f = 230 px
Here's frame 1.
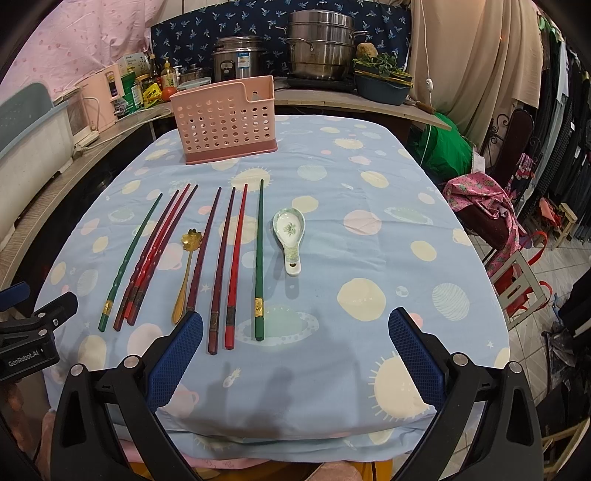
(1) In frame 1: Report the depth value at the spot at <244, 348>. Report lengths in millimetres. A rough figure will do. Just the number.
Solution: 178
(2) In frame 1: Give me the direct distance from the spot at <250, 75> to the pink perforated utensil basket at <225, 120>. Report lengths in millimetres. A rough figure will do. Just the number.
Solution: 691
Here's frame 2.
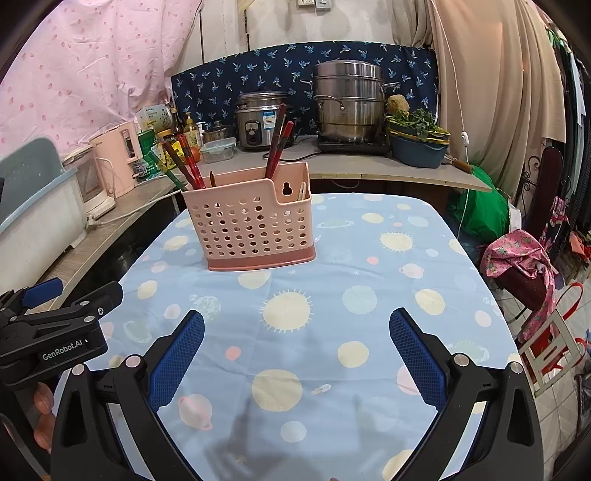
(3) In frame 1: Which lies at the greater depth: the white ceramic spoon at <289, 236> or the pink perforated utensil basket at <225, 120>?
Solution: pink perforated utensil basket
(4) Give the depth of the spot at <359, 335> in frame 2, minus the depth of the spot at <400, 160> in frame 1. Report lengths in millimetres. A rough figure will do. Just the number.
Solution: -157
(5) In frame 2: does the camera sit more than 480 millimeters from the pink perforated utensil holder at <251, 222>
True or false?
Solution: False.
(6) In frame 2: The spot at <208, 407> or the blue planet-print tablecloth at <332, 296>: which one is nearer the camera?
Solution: spot at <208, 407>
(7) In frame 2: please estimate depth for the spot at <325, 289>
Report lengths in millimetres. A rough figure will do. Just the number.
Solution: 313
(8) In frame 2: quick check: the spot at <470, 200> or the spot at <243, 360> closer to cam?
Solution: spot at <243, 360>
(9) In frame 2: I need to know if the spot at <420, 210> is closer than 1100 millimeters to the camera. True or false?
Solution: True.
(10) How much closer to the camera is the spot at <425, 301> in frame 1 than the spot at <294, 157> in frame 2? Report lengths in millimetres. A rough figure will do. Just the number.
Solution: 579
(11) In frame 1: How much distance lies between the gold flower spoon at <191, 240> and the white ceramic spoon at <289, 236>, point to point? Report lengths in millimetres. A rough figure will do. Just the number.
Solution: 116
